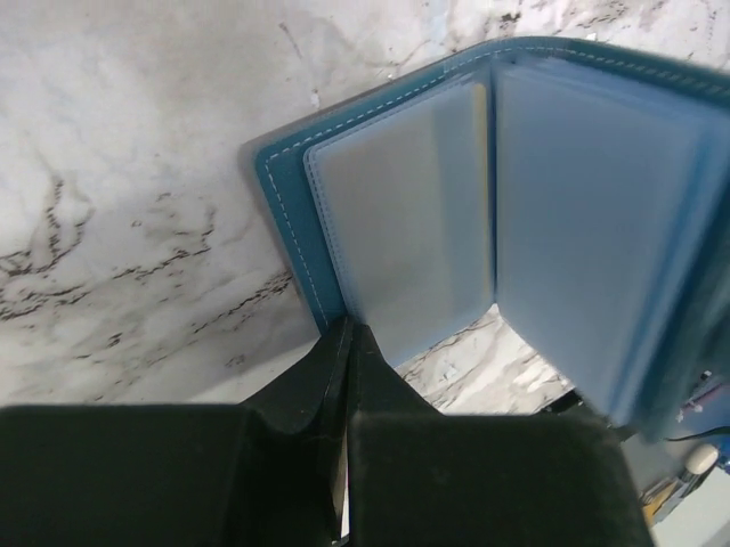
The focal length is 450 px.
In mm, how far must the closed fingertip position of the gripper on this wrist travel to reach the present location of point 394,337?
24

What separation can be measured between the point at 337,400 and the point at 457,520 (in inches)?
2.30

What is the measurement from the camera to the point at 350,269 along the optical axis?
0.140 m

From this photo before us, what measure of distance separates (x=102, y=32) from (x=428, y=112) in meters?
0.079

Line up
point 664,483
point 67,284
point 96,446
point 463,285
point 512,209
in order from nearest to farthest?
point 96,446, point 67,284, point 512,209, point 463,285, point 664,483

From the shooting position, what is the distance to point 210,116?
0.100 m

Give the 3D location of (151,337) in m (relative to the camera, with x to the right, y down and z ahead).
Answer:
(-0.059, 0.016, 0.120)

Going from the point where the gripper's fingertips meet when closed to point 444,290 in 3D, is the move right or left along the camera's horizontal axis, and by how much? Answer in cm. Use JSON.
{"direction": "right", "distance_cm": 3.5}

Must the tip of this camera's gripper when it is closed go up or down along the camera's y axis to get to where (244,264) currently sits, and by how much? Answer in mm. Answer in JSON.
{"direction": "up", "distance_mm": 23}

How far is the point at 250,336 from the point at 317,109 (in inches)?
2.73

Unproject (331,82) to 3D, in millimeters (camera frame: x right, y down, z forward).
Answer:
(-9, -49, 110)

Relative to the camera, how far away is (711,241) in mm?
93

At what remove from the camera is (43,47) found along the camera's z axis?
0.080 meters

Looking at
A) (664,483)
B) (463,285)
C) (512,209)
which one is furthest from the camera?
(664,483)

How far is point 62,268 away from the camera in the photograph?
10.0 centimetres

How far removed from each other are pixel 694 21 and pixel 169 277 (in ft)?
0.681

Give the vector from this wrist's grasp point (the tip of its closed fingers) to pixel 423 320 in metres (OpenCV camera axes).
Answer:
(0.028, -0.003, 0.022)

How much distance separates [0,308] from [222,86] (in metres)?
0.070

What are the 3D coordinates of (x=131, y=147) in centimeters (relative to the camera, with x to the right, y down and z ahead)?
(-5.1, -2.8, 9.5)

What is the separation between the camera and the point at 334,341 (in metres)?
0.122

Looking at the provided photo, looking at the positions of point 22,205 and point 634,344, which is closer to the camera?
point 22,205

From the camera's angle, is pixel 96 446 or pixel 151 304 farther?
pixel 151 304

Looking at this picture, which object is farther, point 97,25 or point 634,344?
point 634,344

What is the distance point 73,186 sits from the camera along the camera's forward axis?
0.305 feet

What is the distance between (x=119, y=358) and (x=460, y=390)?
154 mm

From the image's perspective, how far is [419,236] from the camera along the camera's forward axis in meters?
0.147

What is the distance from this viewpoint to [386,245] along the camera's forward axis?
14.2cm
